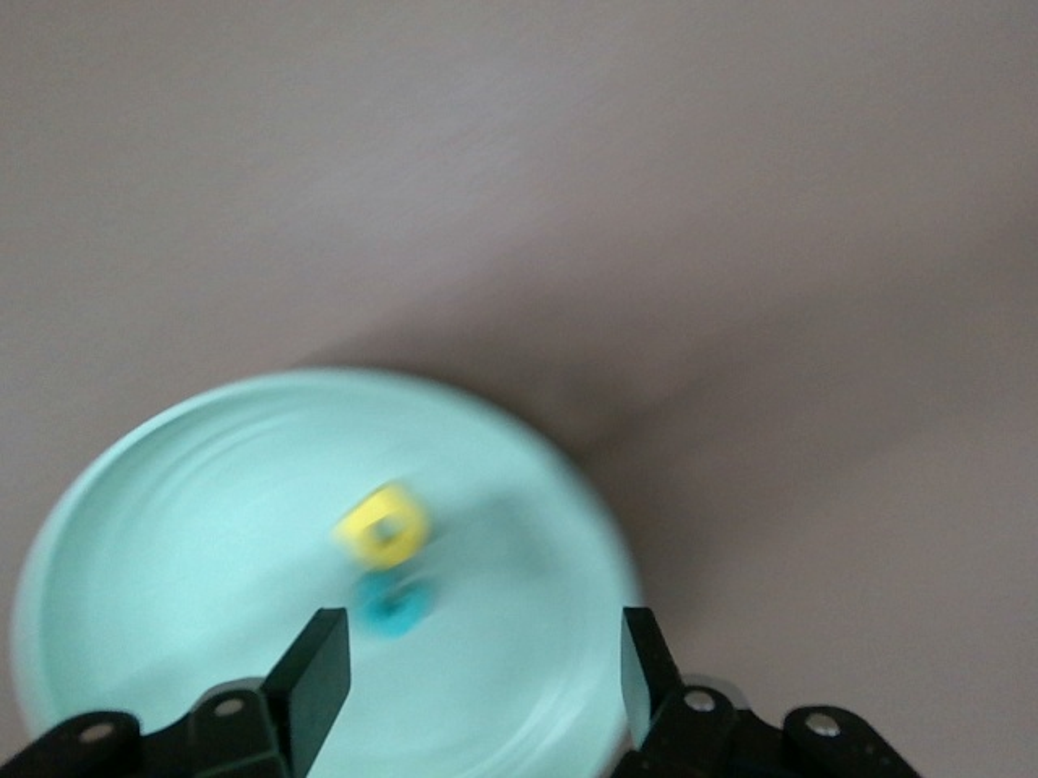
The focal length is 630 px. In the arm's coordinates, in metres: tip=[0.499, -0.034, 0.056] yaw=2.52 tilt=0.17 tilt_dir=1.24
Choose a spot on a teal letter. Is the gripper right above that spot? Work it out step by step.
Teal letter: at (393, 602)
Where the gripper would land: (486, 534)
Offset right in the image: about -0.033 m
Offset up in the image: about -0.024 m
Image right, in the arm's axes = (cos(yaw), sin(yaw)) = (cos(2.52), sin(2.52)) = (-0.813, 0.582)
Image up, in the arm's axes = (-sin(yaw), cos(yaw)) = (-0.582, -0.813)
Move = offset right * image right + offset up * image up = -0.033 * (-0.813, 0.582) + (-0.024) * (-0.582, -0.813) = (0.041, 0.000) m
New position = tip + move = (0.499, -0.034) + (0.041, 0.000) = (0.540, -0.034) m
Length of the move = sqrt(0.041^2 + 0.000^2) = 0.041 m
Lined up (within 0.02 m)? 0.041 >= 0.02, so no
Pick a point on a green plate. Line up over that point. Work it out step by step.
Green plate: at (146, 535)
Where the gripper would land: (486, 534)
Offset right in the image: about -0.113 m
Offset up in the image: about 0.006 m
Image right, in the arm's axes = (cos(yaw), sin(yaw)) = (cos(2.52), sin(2.52)) = (-0.813, 0.582)
Image up, in the arm's axes = (-sin(yaw), cos(yaw)) = (-0.582, -0.813)
Move = offset right * image right + offset up * image up = -0.113 * (-0.813, 0.582) + 0.006 * (-0.582, -0.813) = (0.088, -0.071) m
New position = tip + move = (0.499, -0.034) + (0.088, -0.071) = (0.587, -0.105) m
Length of the move = sqrt(0.088^2 + (-0.071)^2) = 0.113 m
Already lined up (within 0.02 m)? 0.113 >= 0.02, so no
